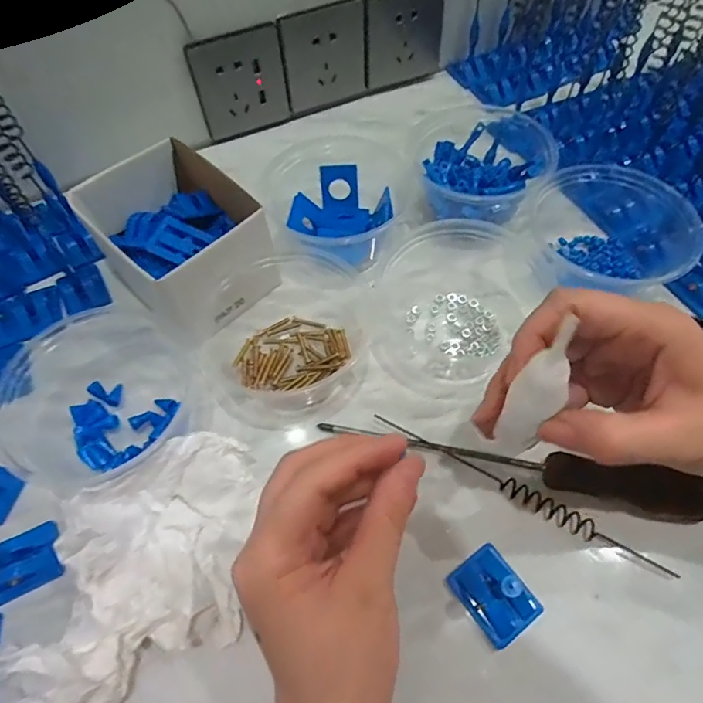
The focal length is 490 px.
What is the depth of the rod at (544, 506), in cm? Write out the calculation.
Endpoints: (373, 417), (679, 577)
True size ~ 21.4 cm
Size in pixels = sqrt((679 - 373)**2 + (577 - 417)**2) = 345 px
Distance from the camera = focal length * true size / size in pixels = 490 * 21.4 / 345 = 30.4 cm
